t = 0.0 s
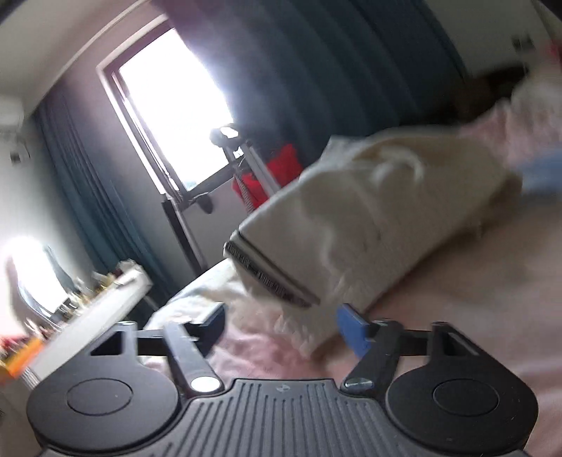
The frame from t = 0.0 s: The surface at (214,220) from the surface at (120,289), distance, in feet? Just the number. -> 2.6
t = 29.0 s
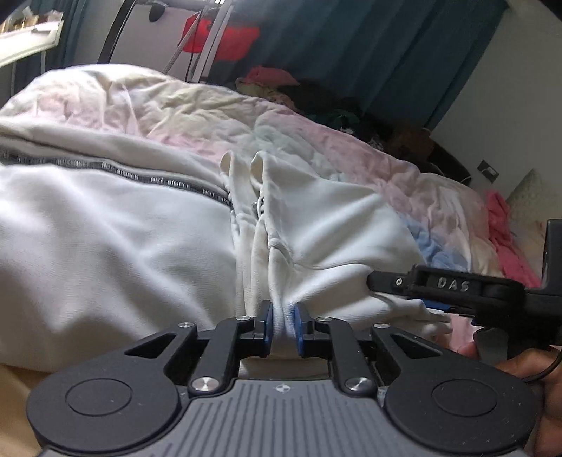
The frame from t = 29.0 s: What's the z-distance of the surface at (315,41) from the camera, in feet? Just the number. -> 4.0
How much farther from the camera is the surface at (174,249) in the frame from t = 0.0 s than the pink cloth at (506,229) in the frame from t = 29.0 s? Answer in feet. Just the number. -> 3.4
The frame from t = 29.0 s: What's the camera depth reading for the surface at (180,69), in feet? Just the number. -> 3.6
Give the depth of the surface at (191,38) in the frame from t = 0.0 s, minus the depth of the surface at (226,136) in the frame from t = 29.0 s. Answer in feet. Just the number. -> 2.8
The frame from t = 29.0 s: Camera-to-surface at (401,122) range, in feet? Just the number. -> 5.2
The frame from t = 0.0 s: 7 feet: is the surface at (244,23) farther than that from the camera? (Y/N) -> N
